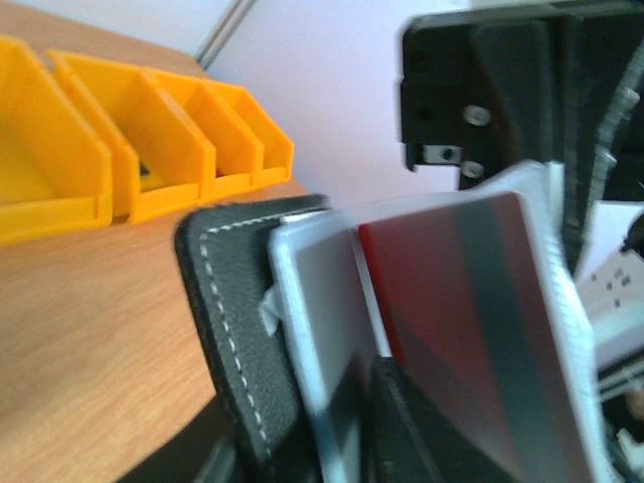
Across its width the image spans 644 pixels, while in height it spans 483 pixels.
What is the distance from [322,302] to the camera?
0.247 ft

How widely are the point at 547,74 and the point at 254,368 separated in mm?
108

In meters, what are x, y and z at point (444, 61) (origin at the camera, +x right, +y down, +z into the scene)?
(0.044, -0.062, 0.137)

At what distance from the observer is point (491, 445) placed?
85 millimetres

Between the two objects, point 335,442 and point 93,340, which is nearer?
point 335,442

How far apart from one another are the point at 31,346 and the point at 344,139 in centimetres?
63.9

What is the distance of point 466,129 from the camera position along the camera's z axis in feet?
0.474

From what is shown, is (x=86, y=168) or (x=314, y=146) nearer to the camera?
(x=86, y=168)

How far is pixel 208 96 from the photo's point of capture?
579 mm

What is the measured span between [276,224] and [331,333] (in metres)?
0.023

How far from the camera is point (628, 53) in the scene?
10.5cm

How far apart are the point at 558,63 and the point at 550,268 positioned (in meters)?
0.067

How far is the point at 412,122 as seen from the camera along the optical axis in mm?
158

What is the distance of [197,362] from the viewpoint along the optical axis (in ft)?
1.200

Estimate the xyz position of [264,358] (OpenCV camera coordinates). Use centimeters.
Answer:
(-0.9, 1.9, 6.3)

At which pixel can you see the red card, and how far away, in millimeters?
(453, 322), 84 millimeters

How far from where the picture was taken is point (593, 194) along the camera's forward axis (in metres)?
0.089

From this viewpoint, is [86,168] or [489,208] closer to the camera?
[489,208]
